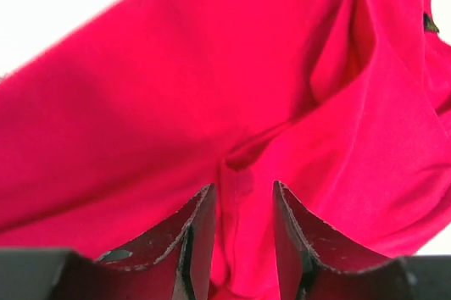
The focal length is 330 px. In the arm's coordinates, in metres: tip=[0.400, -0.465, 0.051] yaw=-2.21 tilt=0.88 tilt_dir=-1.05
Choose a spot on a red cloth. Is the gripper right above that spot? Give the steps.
Red cloth: pixel (261, 64)
Going straight down, the gripper lands at: (223, 183)
Error right in the image ≈ 0.021 m
Error up in the image ≈ 0.061 m
Image right, in the arm's axes = (cos(yaw), sin(yaw)) = (cos(-2.21), sin(-2.21)) = (-0.597, -0.803)
Image up, in the arm's axes = (-sin(yaw), cos(yaw)) = (0.803, -0.597)
Move = error right · image right + error up · image up = 0.021 · (-0.597, -0.803) + 0.061 · (0.803, -0.597) = (0.036, -0.053) m
New position = tip + move = (0.400, -0.465) + (0.036, -0.053) = (0.436, -0.518) m
Distance to move = √(0.036² + (-0.053)²) = 0.064 m
Lined up (within 0.02 m)? 0.064 ≥ 0.02, so no
